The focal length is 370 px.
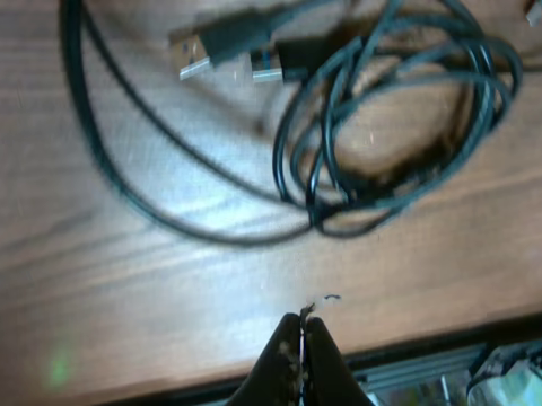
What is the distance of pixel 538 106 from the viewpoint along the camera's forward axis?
19.6cm

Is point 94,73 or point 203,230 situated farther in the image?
point 203,230

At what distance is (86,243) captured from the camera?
0.207 meters

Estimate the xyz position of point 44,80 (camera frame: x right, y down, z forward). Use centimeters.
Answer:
(-8.8, -4.8, 15.1)

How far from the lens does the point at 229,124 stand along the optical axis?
0.175 meters

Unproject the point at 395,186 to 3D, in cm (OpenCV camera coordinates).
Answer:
(6.9, -0.9, 19.8)

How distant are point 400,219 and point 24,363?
27.2cm

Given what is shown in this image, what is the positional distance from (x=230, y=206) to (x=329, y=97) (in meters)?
0.086

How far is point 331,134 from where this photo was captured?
6.24 inches

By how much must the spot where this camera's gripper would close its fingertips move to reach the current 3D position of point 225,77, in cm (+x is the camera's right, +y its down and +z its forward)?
(-2.8, -8.8, 6.6)

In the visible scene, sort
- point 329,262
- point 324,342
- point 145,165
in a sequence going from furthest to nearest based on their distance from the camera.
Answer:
point 329,262 → point 145,165 → point 324,342

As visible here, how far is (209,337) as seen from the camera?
0.933ft

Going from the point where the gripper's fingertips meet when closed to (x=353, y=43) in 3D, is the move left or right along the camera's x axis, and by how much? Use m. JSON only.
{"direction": "right", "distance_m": 0.023}

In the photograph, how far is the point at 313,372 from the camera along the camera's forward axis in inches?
2.50

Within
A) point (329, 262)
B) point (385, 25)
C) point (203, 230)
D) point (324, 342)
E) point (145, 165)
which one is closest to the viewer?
point (324, 342)

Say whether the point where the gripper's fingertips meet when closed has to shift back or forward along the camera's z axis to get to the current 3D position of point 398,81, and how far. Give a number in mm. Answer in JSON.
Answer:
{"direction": "forward", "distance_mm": 54}

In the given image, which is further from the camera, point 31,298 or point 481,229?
point 481,229

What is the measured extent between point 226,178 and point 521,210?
0.217 meters

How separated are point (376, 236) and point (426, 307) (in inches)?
4.81

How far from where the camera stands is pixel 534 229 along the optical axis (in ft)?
0.888

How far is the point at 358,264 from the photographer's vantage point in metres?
0.260

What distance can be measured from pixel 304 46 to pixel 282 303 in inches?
7.30

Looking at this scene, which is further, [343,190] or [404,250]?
[404,250]

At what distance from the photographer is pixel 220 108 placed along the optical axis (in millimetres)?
169

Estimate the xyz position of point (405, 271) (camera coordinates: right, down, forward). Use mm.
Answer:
(104, 53, 275)

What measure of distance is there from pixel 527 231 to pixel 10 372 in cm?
39.3

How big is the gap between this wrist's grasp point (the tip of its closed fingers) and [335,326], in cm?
22.8
